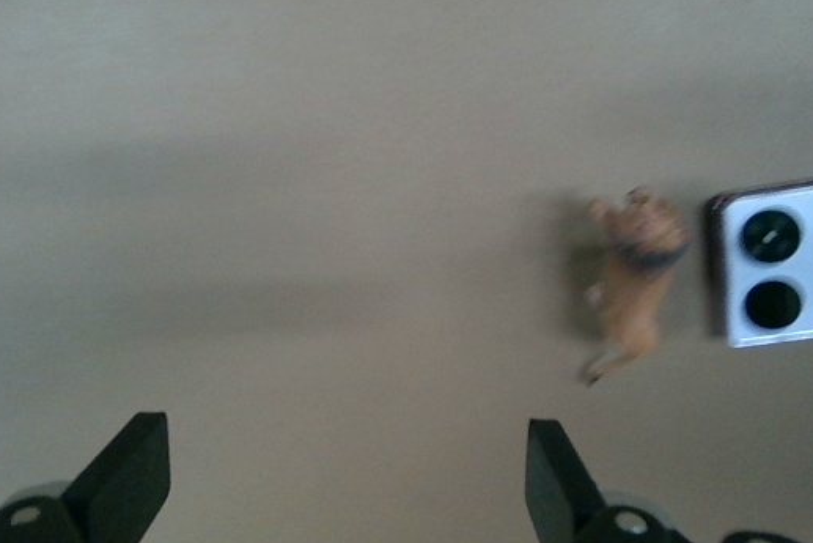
how far in front of the tool tip is the phone, along the approach
(A) 6.3 inches
(B) 11.4 inches
-> A
My hand camera: how far up or down to the phone from my aim?
(A) down 1.5 inches
(B) up 1.5 inches
-> B
Is the phone leftward or rightward of the gripper?
(A) left
(B) right
-> B
